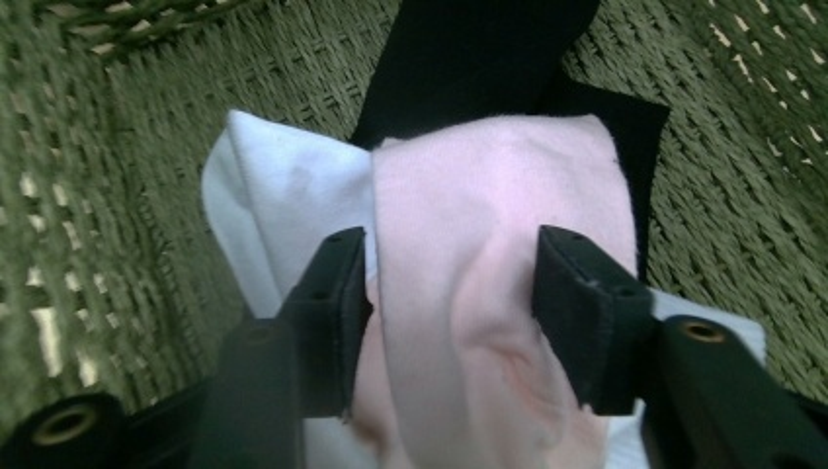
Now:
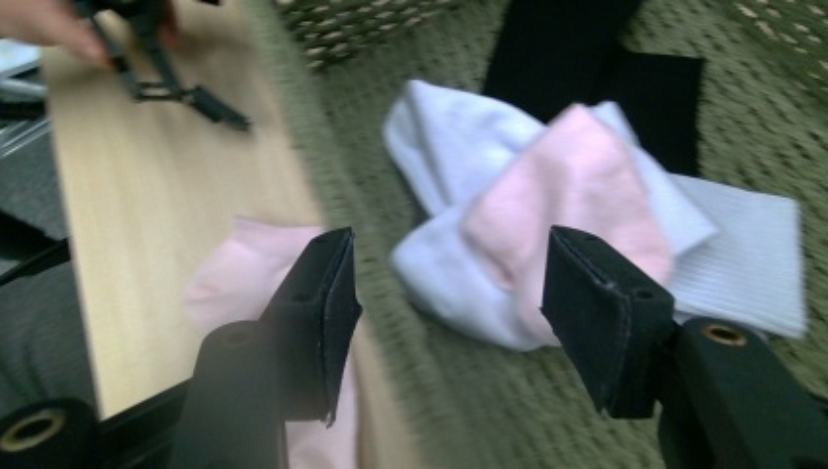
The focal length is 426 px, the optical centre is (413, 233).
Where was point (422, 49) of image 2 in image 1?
[280, 40]
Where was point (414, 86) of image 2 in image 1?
[239, 123]
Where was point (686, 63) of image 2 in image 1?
[644, 106]
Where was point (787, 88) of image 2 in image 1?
[760, 153]
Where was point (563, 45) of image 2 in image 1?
[479, 64]
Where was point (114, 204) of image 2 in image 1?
out of view
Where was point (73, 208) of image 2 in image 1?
out of view
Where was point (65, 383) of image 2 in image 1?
out of view
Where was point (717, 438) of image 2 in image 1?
on the gripper
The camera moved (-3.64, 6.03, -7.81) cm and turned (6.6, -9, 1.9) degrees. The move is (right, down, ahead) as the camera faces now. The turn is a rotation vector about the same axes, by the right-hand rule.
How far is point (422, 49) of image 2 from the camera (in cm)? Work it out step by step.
Same point in image 1: (280, 40)
Lens distortion: small
With the camera's turn undone = (280, 40) rotated by (-6.6, 9, -1.9) degrees = (350, 105)
Shift in x = 350 - 422 = -72 px
Pixels from centre = 350 - 413 = -63 px
Depth = (focal length · move right - pixels from centre · move ahead) / shift = (426 · (-3.64) - (-63) · (-7.81)) / (-72) = (-1550.64 - 492.03) / (-72) = -2042.67 / (-72) = 28.4 cm
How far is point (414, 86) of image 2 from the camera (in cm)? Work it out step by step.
Same point in image 1: (239, 123)
Lens distortion: small
With the camera's turn undone = (239, 123) rotated by (-6.6, 9, -1.9) degrees = (313, 182)
Shift in x = 313 - 414 = -101 px
Pixels from centre = 313 - 413 = -100 px
Depth = (focal length · move right - pixels from centre · move ahead) / shift = (426 · (-3.64) - (-100) · (-7.81)) / (-101) = (-1550.64 - 781) / (-101) = -2331.64 / (-101) = 23.1 cm
